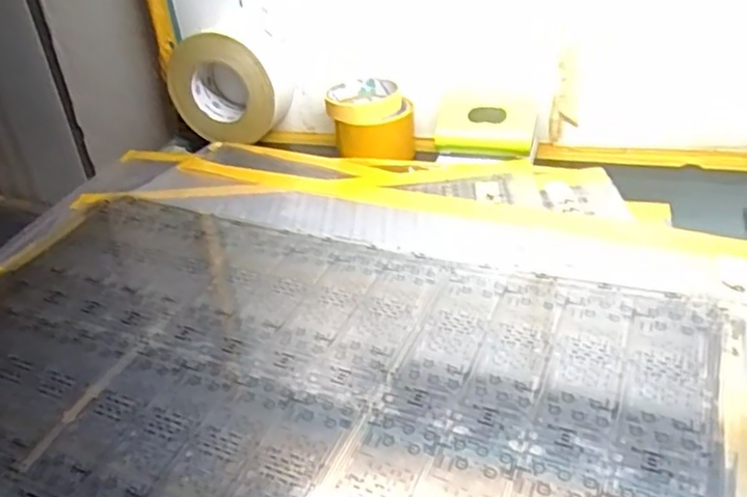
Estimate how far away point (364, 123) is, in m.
0.713
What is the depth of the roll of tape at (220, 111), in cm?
80.1
